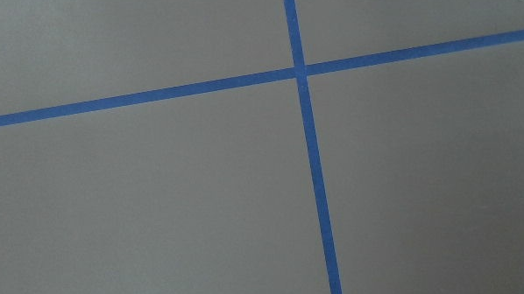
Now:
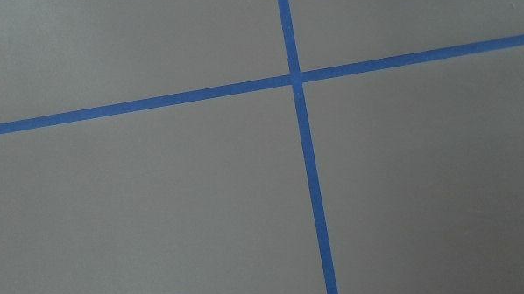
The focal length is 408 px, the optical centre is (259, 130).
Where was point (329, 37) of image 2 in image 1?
[334, 29]
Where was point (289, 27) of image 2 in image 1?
[294, 19]
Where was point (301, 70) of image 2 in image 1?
[306, 63]
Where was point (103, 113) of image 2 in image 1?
[105, 105]
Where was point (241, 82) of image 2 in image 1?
[244, 75]
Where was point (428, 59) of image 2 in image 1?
[434, 52]
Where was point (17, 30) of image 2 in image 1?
[18, 20]
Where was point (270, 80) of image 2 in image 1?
[274, 72]
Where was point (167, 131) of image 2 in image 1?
[170, 124]
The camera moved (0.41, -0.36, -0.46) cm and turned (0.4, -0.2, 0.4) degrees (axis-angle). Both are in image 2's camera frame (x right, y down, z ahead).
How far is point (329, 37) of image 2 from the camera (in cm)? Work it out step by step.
Match in image 1: (334, 29)
Lens distortion: small
Without the rotation = (334, 29) rotated by (-0.4, 0.2, -0.4) degrees = (335, 31)
Shift in x = 335 − 329 = 6 px, too small to triangulate
Depth ≈ 37.0 cm
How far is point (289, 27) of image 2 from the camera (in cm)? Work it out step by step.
Match in image 1: (294, 19)
Lens distortion: small
Without the rotation = (294, 19) rotated by (-0.4, 0.2, -0.4) degrees = (295, 22)
Shift in x = 295 − 289 = 6 px, too small to triangulate
Depth ≈ 37.1 cm
